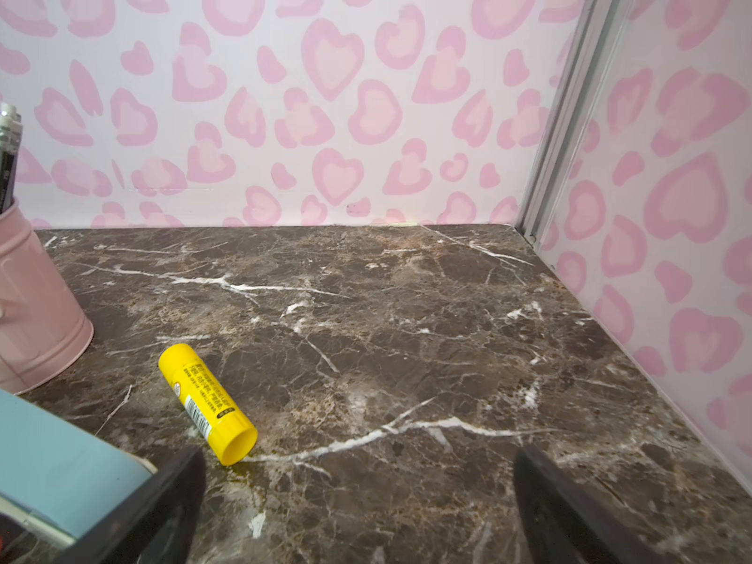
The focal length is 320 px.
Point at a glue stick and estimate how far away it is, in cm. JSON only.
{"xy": [207, 403], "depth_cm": 20.6}
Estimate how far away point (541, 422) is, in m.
0.23
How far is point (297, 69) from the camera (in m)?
0.39
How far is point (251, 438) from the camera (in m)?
0.20
